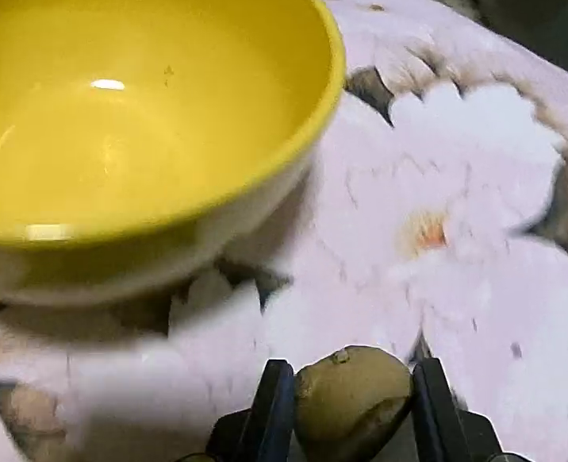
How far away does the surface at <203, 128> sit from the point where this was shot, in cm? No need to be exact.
16 centimetres
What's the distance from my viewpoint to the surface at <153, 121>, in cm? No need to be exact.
17 centimetres
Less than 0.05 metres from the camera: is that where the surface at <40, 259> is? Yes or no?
no
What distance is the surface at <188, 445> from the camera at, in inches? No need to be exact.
4 inches
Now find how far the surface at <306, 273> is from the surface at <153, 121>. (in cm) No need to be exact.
8 centimetres
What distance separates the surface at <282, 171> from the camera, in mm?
97 millimetres
